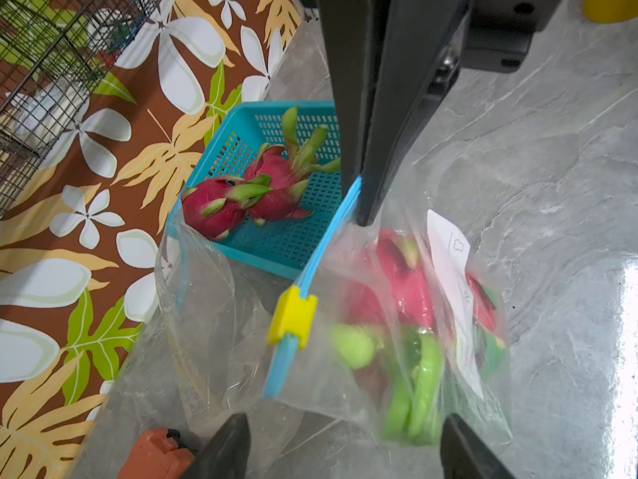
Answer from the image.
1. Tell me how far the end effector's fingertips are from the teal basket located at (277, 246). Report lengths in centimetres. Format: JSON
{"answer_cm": 45.0}
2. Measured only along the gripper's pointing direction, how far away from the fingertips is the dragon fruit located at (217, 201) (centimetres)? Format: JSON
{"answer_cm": 35.4}
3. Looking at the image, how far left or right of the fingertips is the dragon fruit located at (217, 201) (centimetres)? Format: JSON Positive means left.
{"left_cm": 17.7}
